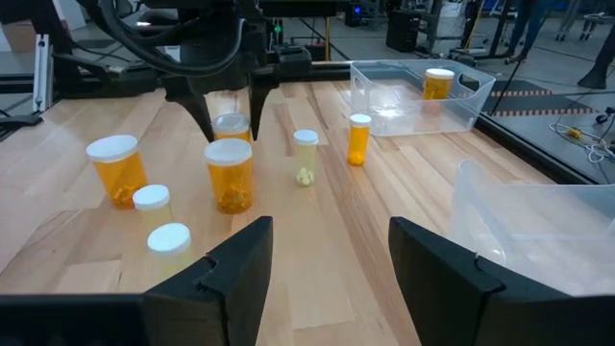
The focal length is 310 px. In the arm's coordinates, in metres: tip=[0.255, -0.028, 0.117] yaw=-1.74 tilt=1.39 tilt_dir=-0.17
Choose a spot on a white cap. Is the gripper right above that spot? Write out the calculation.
White cap: at (108, 150)
Spot straight below the gripper: below the image
Offset right in the image ≈ -0.202 m
Offset up in the image ≈ 0.184 m
Image right, in the arm's axes = (cos(yaw), sin(yaw)) = (cos(-1.74), sin(-1.74)) = (-0.168, -0.986)
Image up, in the arm's axes = (-sin(yaw), cos(yaw)) = (0.986, -0.168)
Move = offset right * image right + offset up * image up = -0.202 * (-0.168, -0.986) + 0.184 * (0.986, -0.168) = (0.215, 0.168) m
Target = tip + move = (0.255, -0.028) + (0.215, 0.168) = (0.470, 0.140) m
Distance to move = sqrt(0.215^2 + 0.168^2) = 0.273 m
Lined up (within 0.02 m)? 0.273 >= 0.02, so no
